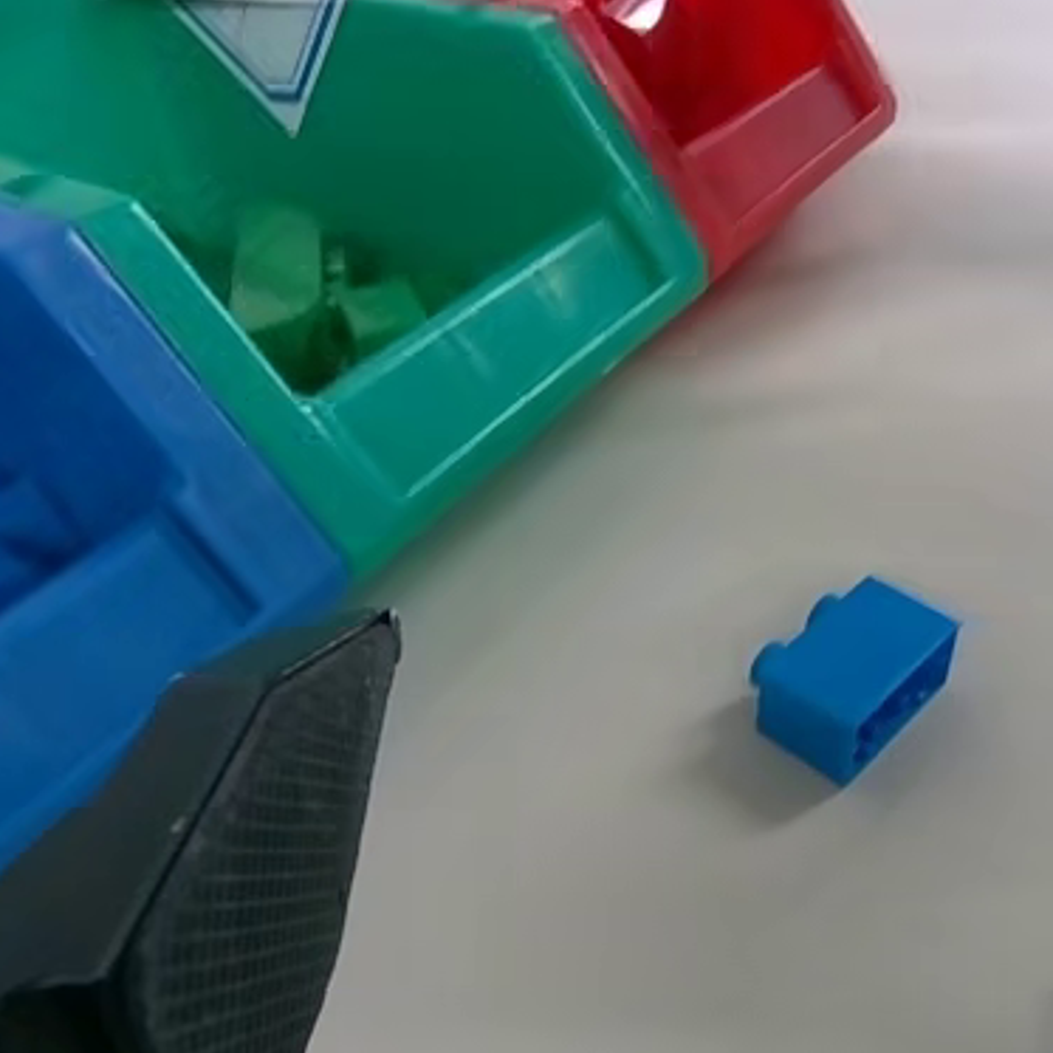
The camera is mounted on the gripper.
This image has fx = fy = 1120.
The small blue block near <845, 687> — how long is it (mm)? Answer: Around 35 millimetres, longest side.
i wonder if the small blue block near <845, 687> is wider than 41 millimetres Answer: no
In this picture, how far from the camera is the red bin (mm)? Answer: The camera is 327 millimetres from the red bin.
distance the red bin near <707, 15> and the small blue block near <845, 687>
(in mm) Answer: Somewhere around 238 millimetres.
